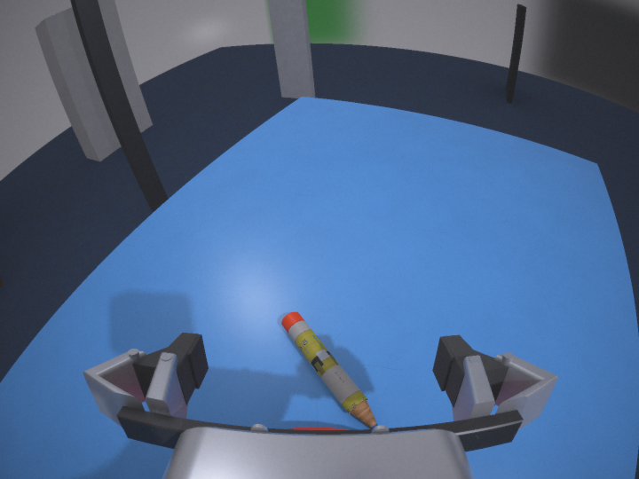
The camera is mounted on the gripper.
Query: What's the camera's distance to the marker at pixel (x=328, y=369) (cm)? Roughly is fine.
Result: Around 23 cm.
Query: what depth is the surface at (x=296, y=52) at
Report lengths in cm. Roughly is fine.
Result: It's 223 cm away.
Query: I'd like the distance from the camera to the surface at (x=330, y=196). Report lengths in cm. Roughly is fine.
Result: It's 41 cm away.
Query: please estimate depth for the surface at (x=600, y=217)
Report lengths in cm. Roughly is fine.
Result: 34 cm or so.
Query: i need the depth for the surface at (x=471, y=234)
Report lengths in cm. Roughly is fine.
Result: It's roughly 34 cm from the lens.
